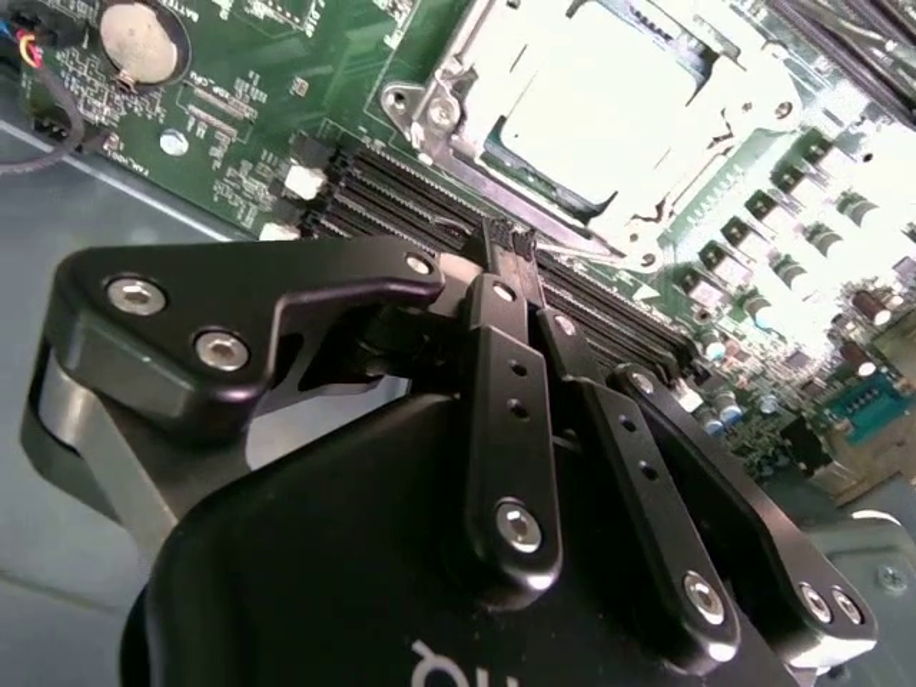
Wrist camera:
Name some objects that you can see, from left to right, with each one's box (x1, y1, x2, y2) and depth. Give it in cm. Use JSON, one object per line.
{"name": "green computer motherboard", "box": [46, 0, 916, 500], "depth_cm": 16.6}
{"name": "black RAM slot", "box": [312, 206, 388, 238], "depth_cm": 17.9}
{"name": "cylindrical capacitor", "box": [696, 406, 724, 437], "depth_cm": 21.9}
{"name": "cylindrical capacitor", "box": [698, 331, 727, 362], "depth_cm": 19.7}
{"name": "cylindrical capacitor", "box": [713, 391, 743, 425], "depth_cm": 21.4}
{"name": "cylindrical capacitor", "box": [744, 295, 774, 331], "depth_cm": 19.0}
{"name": "cylindrical capacitor", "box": [759, 394, 780, 415], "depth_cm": 21.9}
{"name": "cylindrical capacitor", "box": [779, 262, 816, 298], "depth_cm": 18.2}
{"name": "cylindrical capacitor", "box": [809, 230, 846, 259], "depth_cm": 17.6}
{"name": "cylindrical capacitor", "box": [839, 341, 877, 378], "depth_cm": 19.7}
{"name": "cylindrical capacitor", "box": [844, 199, 907, 233], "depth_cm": 16.9}
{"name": "cylindrical capacitor", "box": [852, 291, 892, 326], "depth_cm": 18.8}

